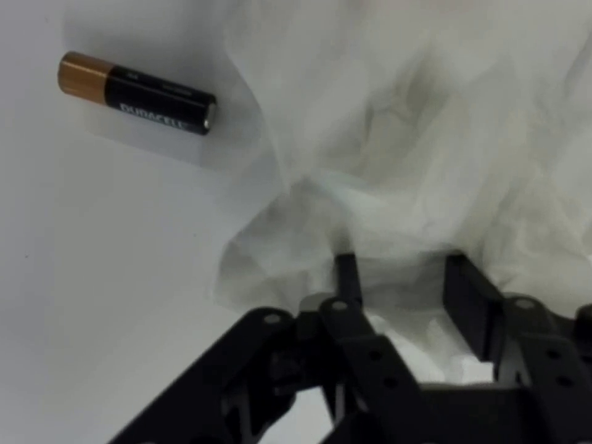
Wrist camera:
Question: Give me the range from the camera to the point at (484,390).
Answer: about 9.3 centimetres

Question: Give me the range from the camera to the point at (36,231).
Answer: about 17.9 centimetres

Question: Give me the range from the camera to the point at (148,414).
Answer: about 8.9 centimetres

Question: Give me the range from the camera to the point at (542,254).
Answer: about 14.8 centimetres

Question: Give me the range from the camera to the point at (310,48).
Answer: about 13.8 centimetres

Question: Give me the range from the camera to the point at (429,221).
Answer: about 14.7 centimetres

